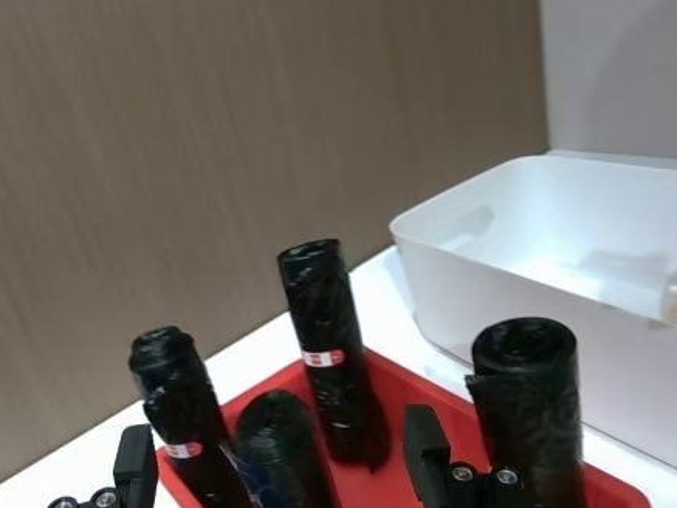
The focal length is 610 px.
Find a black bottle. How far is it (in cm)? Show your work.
Location: (174, 383)
Opposite edges: (166, 448), (224, 428)
Apparent size = √((224 - 166)² + (448 - 428)²) = 61 px
Physical size ≈ 3.8 cm
Distance from the camera = focal length × physical size / apparent size = 610 × 3.8 / 61 = 38.0 cm
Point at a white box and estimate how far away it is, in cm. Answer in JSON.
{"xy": [577, 242], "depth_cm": 59.2}
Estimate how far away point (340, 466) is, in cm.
44.5
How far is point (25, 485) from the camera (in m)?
0.530
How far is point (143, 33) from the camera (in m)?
0.540
